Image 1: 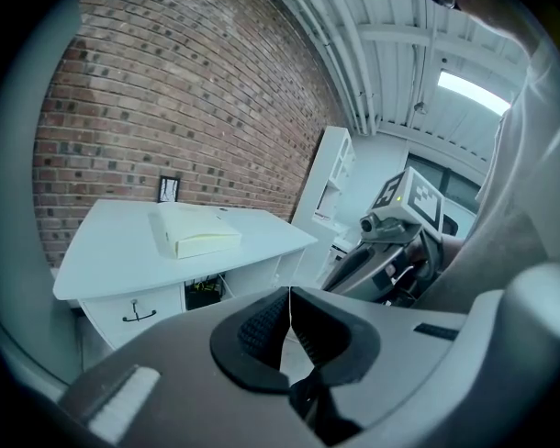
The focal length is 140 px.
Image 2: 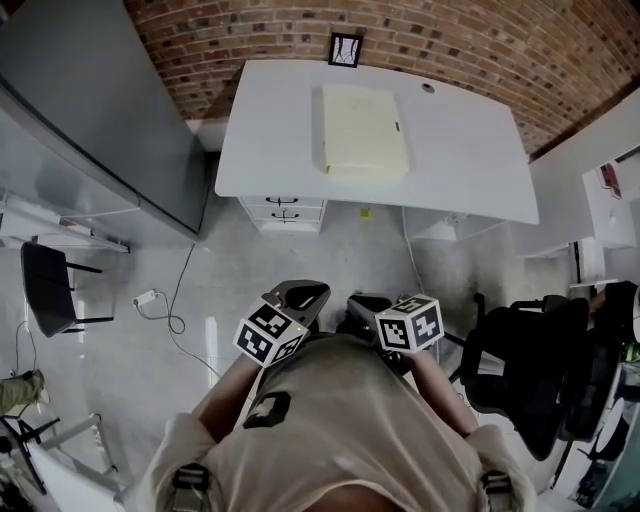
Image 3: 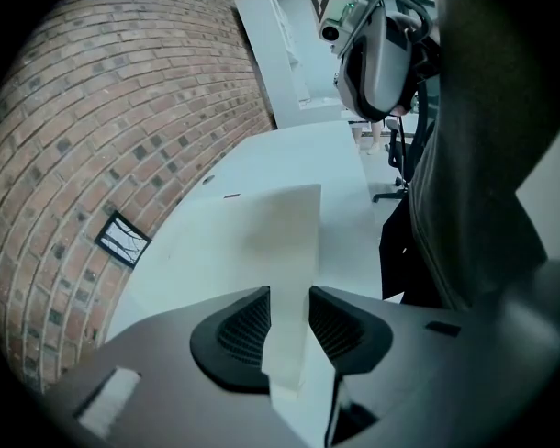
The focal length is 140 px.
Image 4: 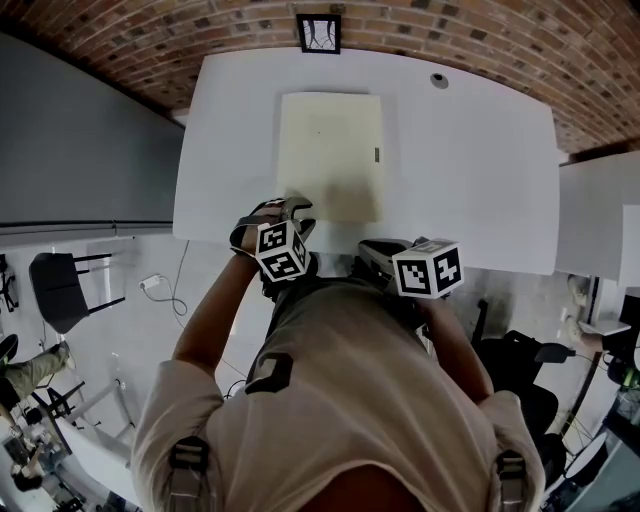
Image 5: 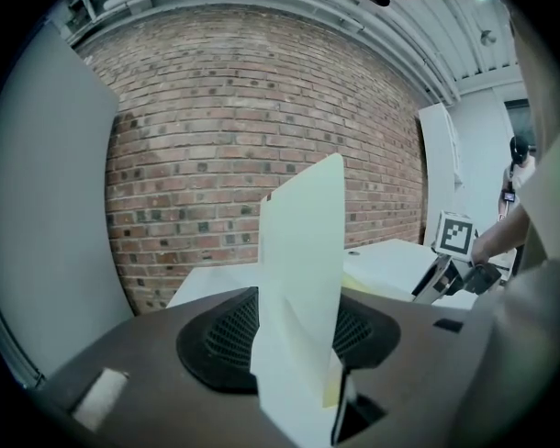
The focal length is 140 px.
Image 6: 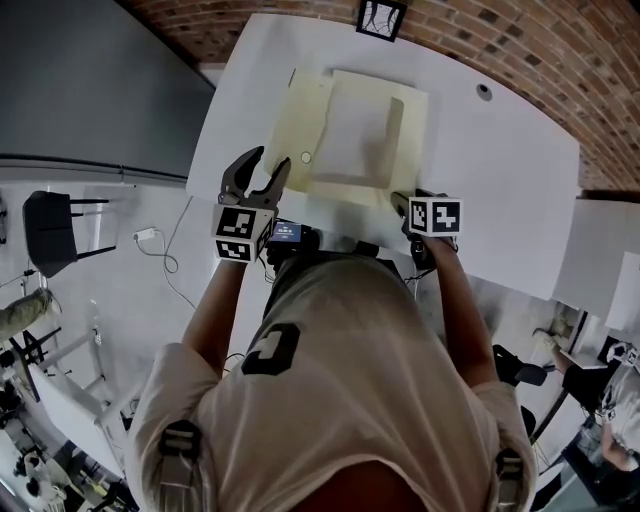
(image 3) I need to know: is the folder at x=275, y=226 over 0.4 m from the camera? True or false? False
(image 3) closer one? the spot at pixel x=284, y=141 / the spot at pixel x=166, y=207 The closer one is the spot at pixel x=166, y=207.
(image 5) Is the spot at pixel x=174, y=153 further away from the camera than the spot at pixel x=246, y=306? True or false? True
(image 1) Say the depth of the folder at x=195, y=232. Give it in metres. Around 0.389 m.
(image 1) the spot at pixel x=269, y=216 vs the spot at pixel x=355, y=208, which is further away The spot at pixel x=355, y=208 is the more distant one.
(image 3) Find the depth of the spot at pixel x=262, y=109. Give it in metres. The spot at pixel x=262, y=109 sits about 0.985 m away.
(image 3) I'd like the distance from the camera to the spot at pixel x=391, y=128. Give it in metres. Estimated at 0.592 m.
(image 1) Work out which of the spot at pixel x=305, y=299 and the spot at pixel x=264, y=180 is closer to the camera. The spot at pixel x=305, y=299 is closest.
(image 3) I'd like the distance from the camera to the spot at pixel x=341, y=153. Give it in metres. Roughly 0.366 m.
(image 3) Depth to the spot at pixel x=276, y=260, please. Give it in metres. The depth is 0.134 m.
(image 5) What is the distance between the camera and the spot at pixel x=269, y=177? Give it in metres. The camera is 0.559 m from the spot at pixel x=269, y=177.
